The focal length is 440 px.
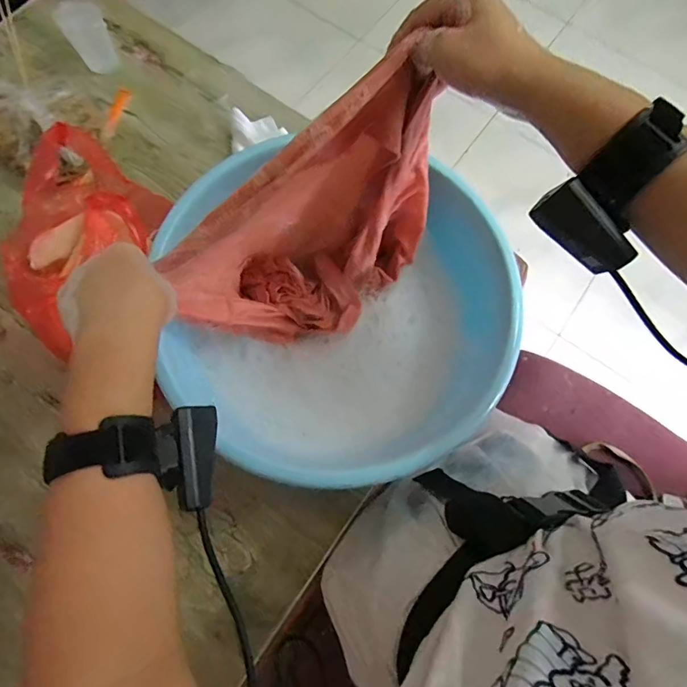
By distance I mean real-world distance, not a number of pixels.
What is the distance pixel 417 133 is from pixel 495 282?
0.644 ft

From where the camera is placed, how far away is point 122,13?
28.79 inches

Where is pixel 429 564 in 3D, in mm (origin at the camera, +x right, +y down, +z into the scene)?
(72, 187, 372)

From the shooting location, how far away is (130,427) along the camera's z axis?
0.869ft

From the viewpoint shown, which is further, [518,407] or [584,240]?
[518,407]

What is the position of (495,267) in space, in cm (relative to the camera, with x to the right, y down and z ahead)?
(17.1, -8.6, 49.5)

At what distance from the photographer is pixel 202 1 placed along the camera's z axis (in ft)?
6.751

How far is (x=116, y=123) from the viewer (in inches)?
26.23

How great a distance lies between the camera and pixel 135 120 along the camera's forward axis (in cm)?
66.7

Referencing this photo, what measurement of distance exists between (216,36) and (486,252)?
7.678ft

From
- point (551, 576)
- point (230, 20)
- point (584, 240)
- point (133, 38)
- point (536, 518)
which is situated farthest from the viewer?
point (230, 20)

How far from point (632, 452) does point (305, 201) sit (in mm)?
816

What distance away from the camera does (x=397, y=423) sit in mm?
494

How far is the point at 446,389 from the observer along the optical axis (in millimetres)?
496

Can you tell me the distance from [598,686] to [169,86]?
2.693 feet

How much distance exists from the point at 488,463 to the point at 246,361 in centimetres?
28.1

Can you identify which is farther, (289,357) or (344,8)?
(344,8)

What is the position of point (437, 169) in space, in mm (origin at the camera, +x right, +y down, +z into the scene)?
(102, -188, 476)

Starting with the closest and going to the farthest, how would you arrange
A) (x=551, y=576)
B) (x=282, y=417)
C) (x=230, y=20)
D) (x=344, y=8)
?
(x=551, y=576)
(x=282, y=417)
(x=344, y=8)
(x=230, y=20)

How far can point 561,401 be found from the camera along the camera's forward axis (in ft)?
2.841

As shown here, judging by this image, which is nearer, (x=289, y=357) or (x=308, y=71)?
(x=289, y=357)

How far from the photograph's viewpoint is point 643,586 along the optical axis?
0.212m

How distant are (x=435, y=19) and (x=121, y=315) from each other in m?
0.301
